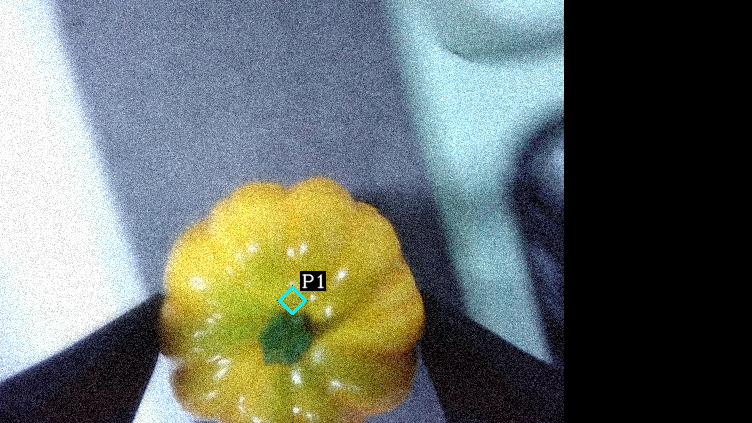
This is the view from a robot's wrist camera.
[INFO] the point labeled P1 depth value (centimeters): 9
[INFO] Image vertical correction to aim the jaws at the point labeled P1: up
